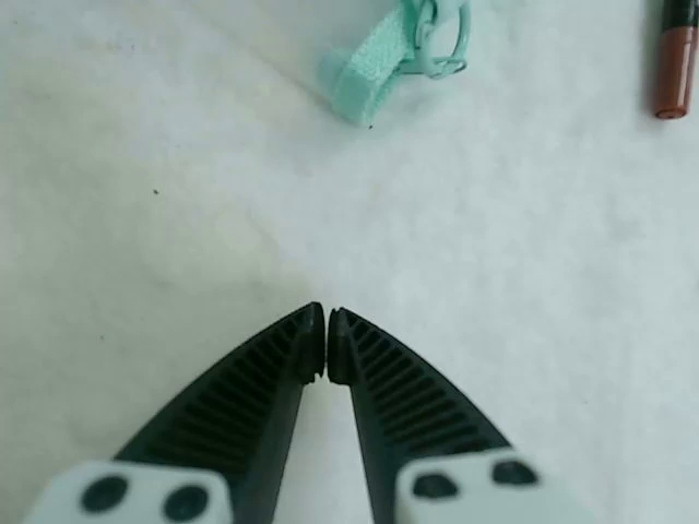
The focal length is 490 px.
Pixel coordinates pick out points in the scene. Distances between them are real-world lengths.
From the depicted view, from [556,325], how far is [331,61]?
0.338 feet

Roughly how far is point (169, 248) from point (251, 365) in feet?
0.167

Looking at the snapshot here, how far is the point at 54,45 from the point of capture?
0.142 m

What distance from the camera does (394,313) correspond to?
141 millimetres

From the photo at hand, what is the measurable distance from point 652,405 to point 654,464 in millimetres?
17

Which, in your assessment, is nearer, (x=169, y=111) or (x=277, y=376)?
(x=277, y=376)

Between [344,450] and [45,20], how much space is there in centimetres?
15.1

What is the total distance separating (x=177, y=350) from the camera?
0.136 m

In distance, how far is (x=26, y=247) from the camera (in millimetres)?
135

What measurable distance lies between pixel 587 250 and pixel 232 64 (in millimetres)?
119

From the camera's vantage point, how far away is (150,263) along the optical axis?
0.452ft

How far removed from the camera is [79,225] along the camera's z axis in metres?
0.137

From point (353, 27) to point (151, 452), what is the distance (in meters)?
0.127

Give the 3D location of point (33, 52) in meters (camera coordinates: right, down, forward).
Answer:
(-0.094, -0.060, 0.141)

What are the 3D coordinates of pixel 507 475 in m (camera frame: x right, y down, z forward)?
(0.023, 0.033, 0.077)

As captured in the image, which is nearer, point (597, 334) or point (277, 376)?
point (277, 376)

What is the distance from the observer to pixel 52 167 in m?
0.138

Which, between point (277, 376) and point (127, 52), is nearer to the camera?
point (277, 376)

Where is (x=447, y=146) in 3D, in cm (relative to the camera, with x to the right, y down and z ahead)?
(2.6, -3.5, 14.8)

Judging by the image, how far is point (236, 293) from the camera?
0.139 metres

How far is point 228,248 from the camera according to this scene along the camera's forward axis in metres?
0.140
